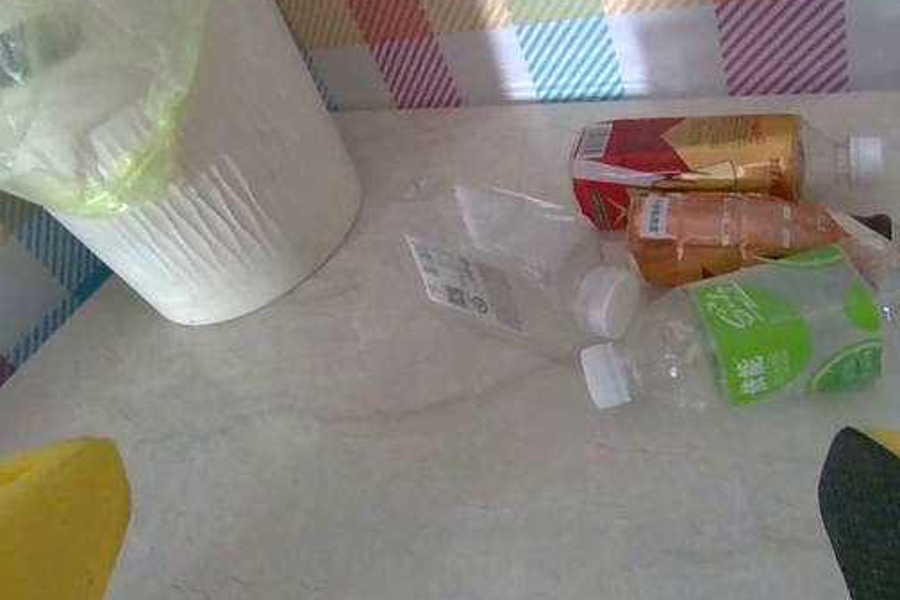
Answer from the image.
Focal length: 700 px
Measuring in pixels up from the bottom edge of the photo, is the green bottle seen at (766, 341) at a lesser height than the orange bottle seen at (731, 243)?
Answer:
yes
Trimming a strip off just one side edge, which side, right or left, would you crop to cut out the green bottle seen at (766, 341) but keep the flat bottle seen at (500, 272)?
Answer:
right
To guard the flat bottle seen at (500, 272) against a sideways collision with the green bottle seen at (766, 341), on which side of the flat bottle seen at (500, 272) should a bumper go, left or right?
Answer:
right
